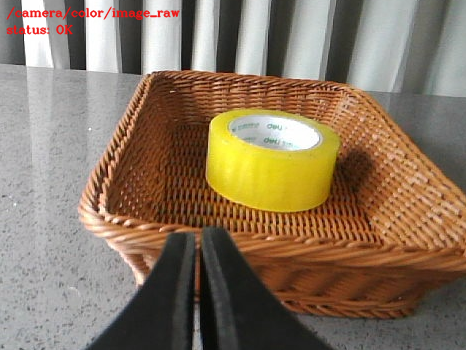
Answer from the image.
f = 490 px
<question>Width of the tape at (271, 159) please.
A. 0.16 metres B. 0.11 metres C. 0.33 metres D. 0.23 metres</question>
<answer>B</answer>
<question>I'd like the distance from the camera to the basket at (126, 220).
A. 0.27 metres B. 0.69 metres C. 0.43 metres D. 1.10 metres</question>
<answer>A</answer>
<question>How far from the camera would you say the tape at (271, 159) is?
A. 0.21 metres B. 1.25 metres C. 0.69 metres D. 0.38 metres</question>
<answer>D</answer>
